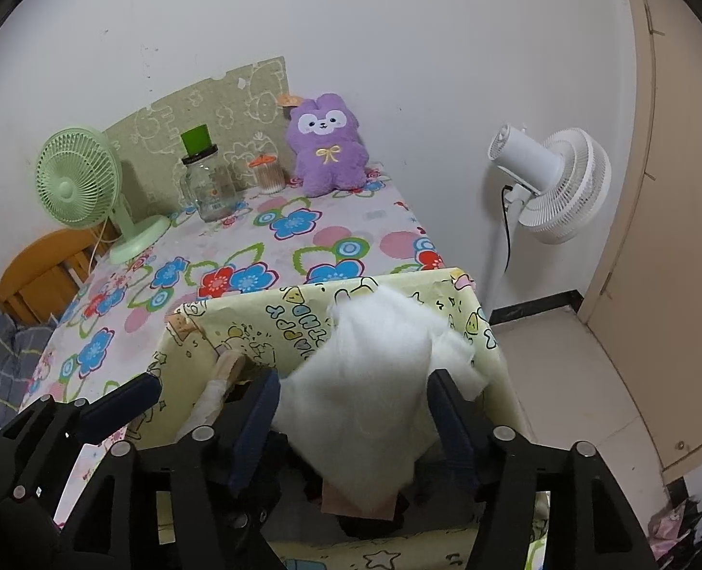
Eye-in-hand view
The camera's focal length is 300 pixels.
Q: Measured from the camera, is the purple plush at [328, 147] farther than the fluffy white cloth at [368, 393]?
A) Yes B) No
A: A
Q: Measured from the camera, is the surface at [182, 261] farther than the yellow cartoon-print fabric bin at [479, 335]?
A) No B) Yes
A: B
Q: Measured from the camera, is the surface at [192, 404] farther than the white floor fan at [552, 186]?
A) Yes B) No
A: B
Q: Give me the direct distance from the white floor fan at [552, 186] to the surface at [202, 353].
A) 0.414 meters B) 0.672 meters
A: B
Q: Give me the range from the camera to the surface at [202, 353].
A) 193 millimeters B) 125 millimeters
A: A
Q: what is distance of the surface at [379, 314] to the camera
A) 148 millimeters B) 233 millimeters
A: A
